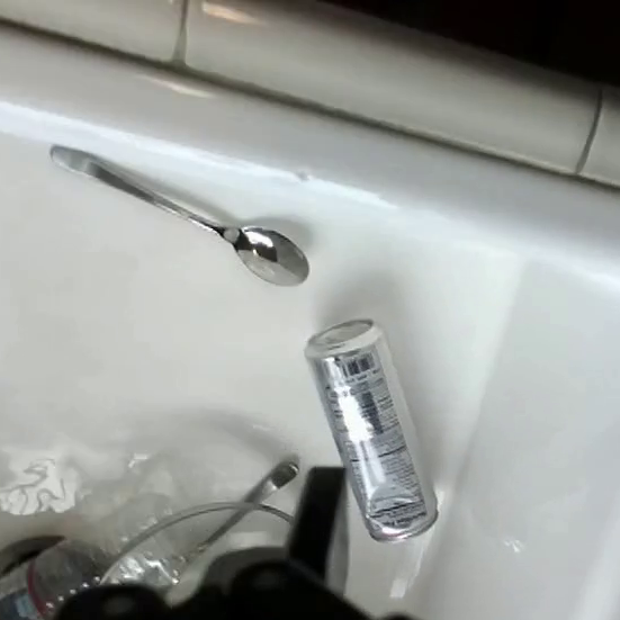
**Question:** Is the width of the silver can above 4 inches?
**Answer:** no

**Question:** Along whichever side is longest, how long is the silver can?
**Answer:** 5.9 inches

